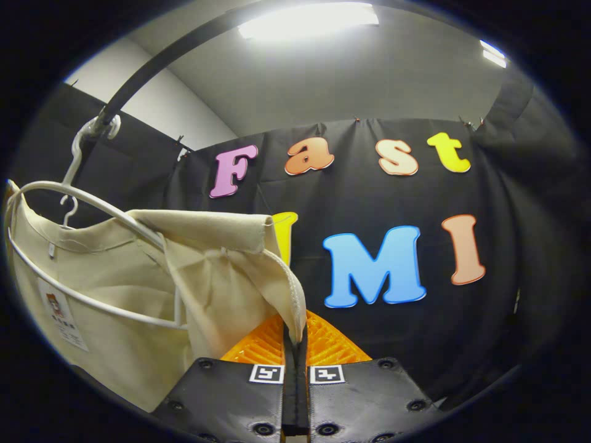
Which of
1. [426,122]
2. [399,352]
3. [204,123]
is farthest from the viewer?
[204,123]

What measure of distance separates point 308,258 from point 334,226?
16.0 cm

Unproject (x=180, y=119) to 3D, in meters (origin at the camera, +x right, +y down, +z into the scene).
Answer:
(-1.283, -1.305, 1.630)

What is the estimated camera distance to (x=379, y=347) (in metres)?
0.501

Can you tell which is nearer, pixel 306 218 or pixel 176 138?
pixel 306 218

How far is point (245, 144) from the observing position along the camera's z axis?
39.75 inches

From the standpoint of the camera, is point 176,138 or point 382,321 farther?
point 176,138

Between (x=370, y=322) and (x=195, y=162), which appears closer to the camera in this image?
(x=370, y=322)

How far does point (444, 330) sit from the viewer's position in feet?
1.446

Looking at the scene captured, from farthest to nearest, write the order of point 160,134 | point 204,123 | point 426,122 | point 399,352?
1. point 204,123
2. point 160,134
3. point 426,122
4. point 399,352

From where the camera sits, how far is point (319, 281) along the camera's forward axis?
0.640 meters

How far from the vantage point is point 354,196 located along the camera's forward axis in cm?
72.0

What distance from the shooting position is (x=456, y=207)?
57.0 centimetres

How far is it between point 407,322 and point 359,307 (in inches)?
7.42

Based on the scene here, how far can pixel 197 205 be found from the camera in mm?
937

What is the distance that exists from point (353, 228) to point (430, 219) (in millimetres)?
300

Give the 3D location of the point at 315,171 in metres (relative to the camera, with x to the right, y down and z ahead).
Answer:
(0.085, -0.240, 0.814)

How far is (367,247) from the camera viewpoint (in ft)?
2.090

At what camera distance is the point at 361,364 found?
0.059 metres

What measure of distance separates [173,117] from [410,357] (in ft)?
9.073

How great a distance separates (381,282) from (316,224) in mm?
332

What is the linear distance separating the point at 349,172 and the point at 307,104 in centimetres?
168.5

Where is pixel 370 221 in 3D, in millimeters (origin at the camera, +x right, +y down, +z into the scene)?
(269, 0, 666)
